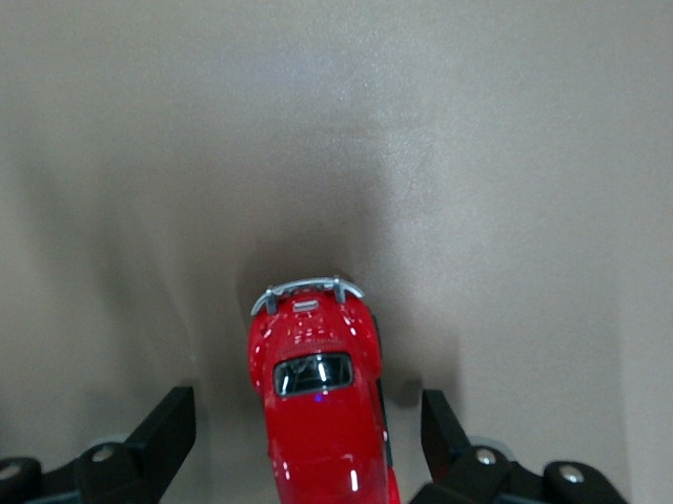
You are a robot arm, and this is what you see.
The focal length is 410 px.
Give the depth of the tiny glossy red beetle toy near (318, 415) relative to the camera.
0.116 m
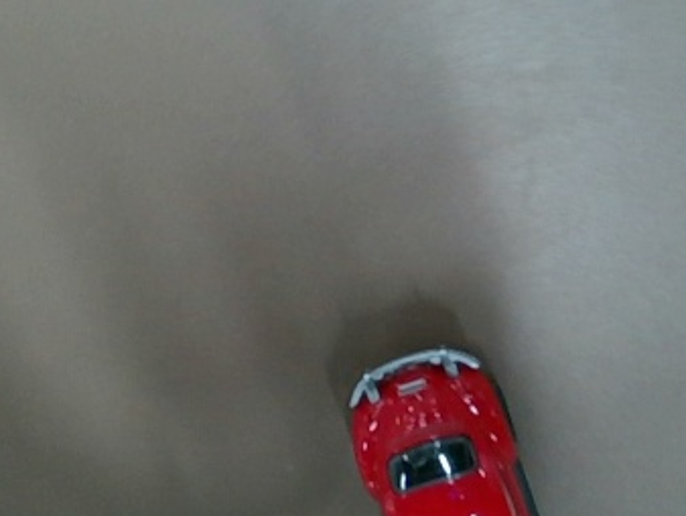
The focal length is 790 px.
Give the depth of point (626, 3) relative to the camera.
0.217 m
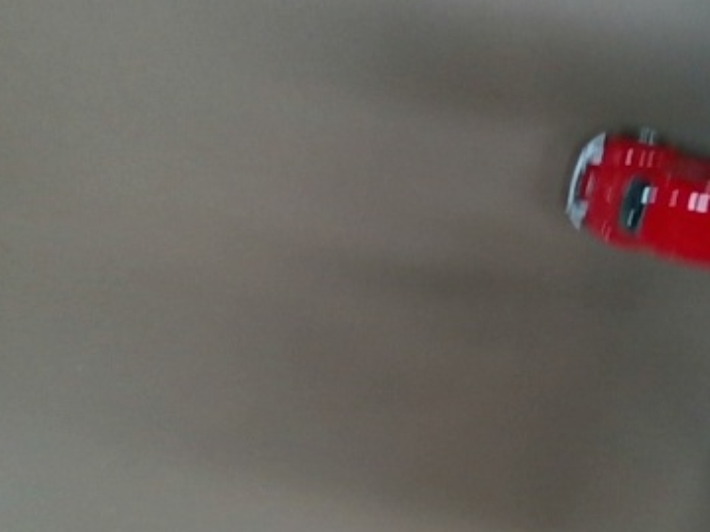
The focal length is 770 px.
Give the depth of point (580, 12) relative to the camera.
0.305 m
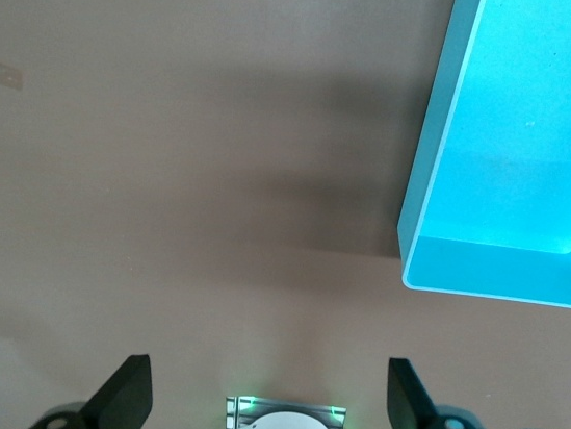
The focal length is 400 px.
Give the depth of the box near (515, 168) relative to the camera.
0.444 m
